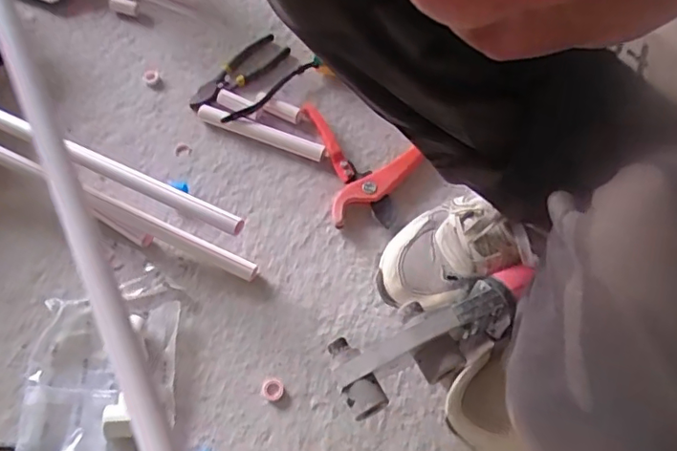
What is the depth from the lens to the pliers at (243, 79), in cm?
78.3
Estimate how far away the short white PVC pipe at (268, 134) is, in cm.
72.8
